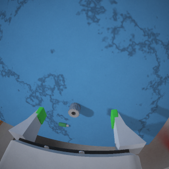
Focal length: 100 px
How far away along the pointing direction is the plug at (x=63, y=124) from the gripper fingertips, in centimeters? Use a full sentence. The axial distance from the jaws to the plug at (x=63, y=124) is 6.9 cm.
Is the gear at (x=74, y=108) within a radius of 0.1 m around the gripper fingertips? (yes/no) yes
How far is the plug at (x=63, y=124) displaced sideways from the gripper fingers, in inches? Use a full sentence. Laterally, the plug at (x=63, y=124) lies away from the gripper tips by 2.5 in to the left.
